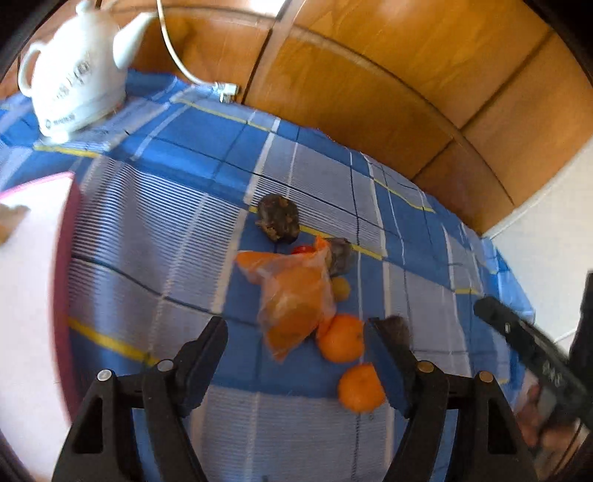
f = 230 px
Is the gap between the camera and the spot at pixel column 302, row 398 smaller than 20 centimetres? yep
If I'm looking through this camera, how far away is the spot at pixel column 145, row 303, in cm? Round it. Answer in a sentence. The camera is 13 centimetres from the spot at pixel column 145, row 303.
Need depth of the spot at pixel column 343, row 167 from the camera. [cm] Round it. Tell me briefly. Approximately 33 centimetres.
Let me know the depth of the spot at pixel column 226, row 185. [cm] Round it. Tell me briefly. Roughly 21 centimetres from the viewpoint.
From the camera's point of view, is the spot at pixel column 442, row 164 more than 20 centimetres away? yep
